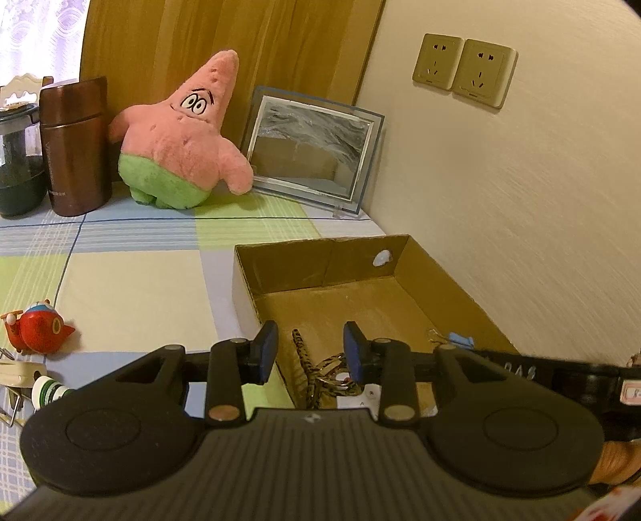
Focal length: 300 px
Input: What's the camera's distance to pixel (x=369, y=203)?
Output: 20.7 inches
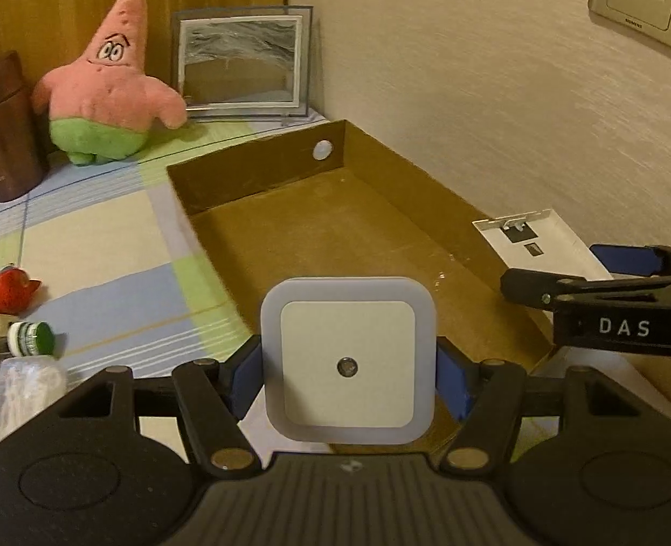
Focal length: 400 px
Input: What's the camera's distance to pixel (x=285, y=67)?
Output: 21.0 inches
